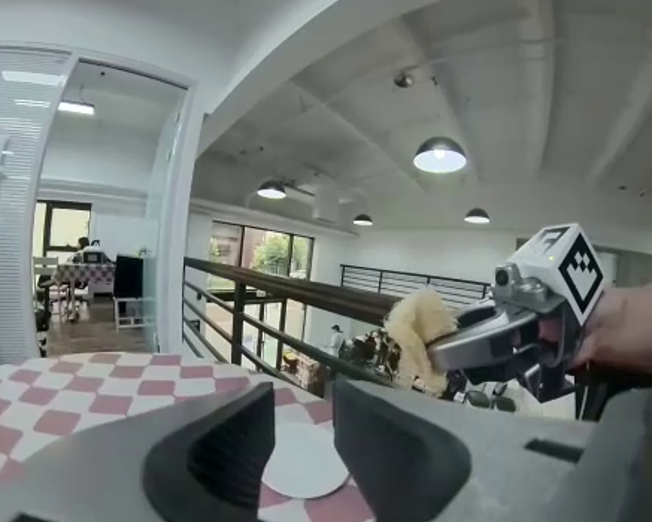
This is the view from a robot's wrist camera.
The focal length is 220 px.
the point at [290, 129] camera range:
374 cm.
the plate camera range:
27 cm.
